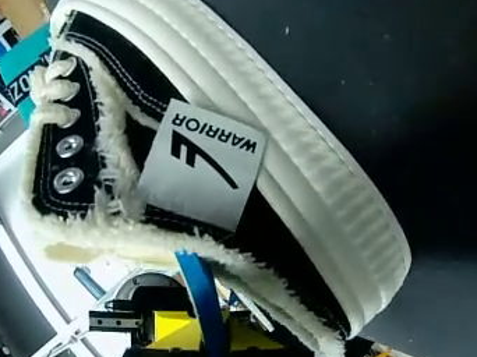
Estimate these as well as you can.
(1) What's the minimum gripper opening that fits around the white label at (205, 158), in cm?
Solution: 3.8
(2) Not the pixel distance, the real one: how far is the shoe at (317, 251) from the white label at (205, 158), in cm?
Solution: 5.2
(3) Give me the depth of the shoe. Report lengths in cm.
Solution: 10.0
